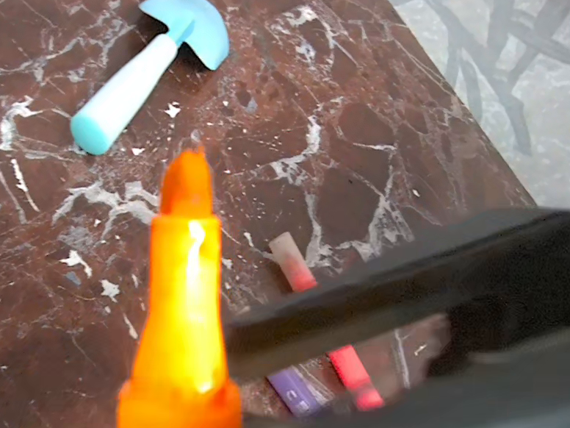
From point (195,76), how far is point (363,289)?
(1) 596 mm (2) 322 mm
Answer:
2
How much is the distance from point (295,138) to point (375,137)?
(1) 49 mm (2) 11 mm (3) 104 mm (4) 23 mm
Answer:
3
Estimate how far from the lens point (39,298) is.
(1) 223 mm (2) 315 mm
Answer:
1
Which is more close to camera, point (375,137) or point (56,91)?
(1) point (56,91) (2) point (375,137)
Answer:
1
